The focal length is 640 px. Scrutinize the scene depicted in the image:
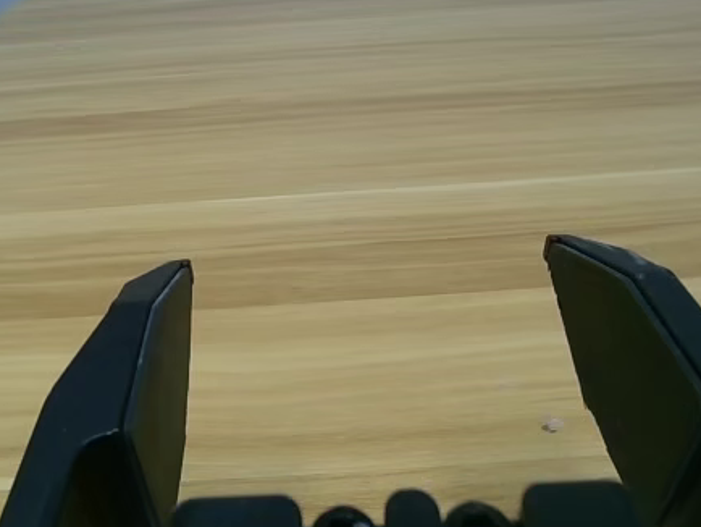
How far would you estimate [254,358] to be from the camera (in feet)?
0.69

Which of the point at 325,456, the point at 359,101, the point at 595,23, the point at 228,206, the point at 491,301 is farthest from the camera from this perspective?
the point at 595,23

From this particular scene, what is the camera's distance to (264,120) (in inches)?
14.34

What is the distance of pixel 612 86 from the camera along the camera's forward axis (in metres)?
0.39

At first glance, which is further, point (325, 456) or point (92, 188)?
point (92, 188)

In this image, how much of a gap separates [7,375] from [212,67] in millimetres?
296

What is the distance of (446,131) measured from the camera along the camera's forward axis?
1.130ft

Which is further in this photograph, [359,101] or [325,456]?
[359,101]

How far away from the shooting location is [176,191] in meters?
0.30

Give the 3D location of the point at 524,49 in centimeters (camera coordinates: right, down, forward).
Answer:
(11.9, -14.7, 44.5)

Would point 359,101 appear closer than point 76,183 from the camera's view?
No

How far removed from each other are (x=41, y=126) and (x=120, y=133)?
57 mm

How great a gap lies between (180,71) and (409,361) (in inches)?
12.49

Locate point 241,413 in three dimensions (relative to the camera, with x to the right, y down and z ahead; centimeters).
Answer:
(-3.3, 4.5, 19.0)

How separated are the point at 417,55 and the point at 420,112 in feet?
0.31

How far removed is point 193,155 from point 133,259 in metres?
0.09

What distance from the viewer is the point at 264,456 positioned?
0.579 feet

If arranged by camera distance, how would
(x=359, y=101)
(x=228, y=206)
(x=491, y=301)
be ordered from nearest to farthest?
(x=491, y=301)
(x=228, y=206)
(x=359, y=101)

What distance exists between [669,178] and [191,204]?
217 millimetres

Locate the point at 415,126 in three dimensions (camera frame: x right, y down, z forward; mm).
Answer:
(35, -75, 351)

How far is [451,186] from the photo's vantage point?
0.979 feet

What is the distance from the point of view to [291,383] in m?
0.20

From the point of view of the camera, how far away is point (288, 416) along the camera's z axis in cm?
18.8
